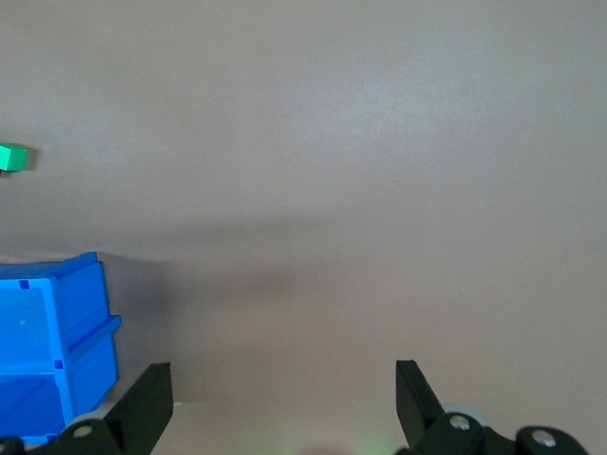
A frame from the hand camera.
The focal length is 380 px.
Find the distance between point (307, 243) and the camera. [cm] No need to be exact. 63 centimeters
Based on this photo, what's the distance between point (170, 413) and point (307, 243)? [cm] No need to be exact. 48 centimeters
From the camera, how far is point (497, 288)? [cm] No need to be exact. 62 centimeters
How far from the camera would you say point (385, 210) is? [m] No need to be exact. 0.61 meters
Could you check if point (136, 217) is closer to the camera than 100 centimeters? Yes
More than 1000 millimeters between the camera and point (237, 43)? No
